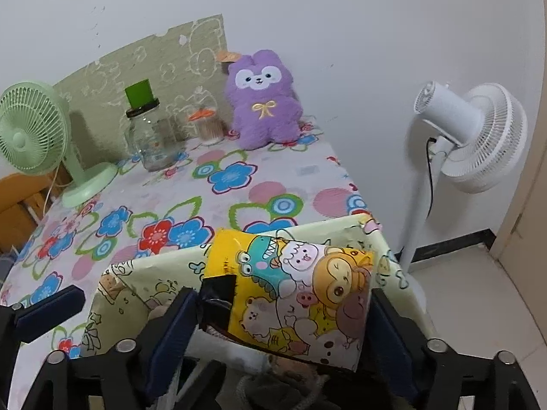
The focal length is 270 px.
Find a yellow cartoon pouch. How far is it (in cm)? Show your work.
Location: (296, 294)
Opposite edges: (275, 353), (294, 240)
Span in pixels = √((294 - 275)² + (353 - 240)²) = 115 px
Actual span ≈ 4.6 cm
Depth = focal length × actual span / span in pixels = 270 × 4.6 / 115 = 10.8 cm
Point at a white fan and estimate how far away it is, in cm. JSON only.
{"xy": [467, 135], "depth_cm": 46.1}
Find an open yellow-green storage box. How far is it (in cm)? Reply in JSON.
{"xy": [145, 272], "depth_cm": 16.6}
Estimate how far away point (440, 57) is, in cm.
51.0
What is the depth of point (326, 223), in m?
0.169
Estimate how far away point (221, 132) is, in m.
0.554
